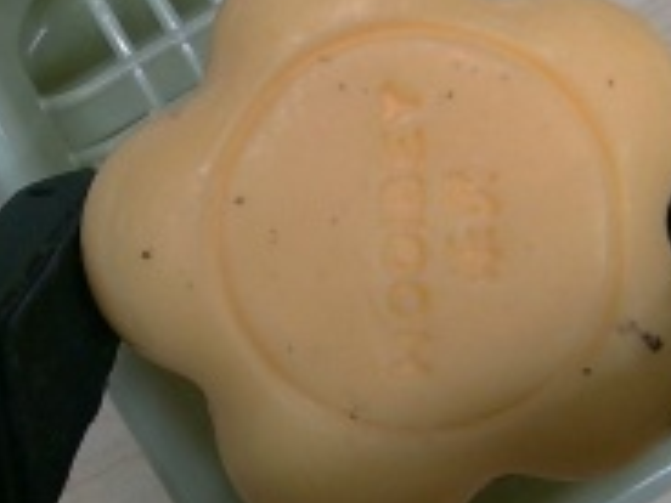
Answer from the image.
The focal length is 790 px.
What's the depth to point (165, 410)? Approx. 10.7 cm
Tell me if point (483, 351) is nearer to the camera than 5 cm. No
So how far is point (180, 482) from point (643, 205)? Approx. 6.9 cm
